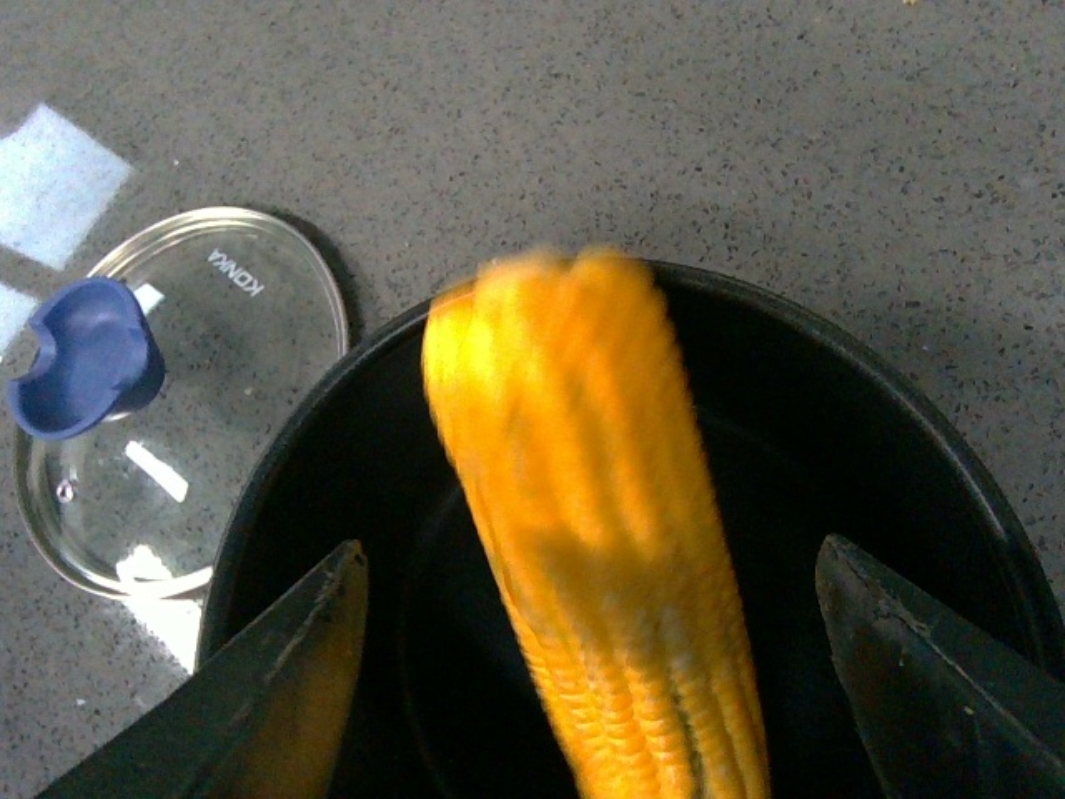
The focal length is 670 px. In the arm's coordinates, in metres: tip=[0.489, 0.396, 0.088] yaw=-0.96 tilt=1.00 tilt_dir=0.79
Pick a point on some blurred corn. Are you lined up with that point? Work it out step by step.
Blurred corn: pixel (601, 565)
Spot straight below the gripper: (613, 589)
Gap right in the image ≈ -0.002 m
Gap up in the image ≈ 0.005 m
Image right, in the arm's axes = (cos(yaw), sin(yaw)) = (cos(-0.96), sin(-0.96)) = (0.574, -0.819)
Image up, in the arm's axes = (-sin(yaw), cos(yaw)) = (0.819, 0.574)
Move = gap right × image right + gap up × image up = -0.002 × (0.574, -0.819) + 0.005 × (0.819, 0.574) = (0.003, 0.005) m
Goal = tip + move = (0.489, 0.396) + (0.003, 0.005) = (0.492, 0.401) m
Distance to move = √(0.003² + 0.005²) = 0.006 m
Lined up (within 0.02 m)? 0.006 < 0.02, so yes
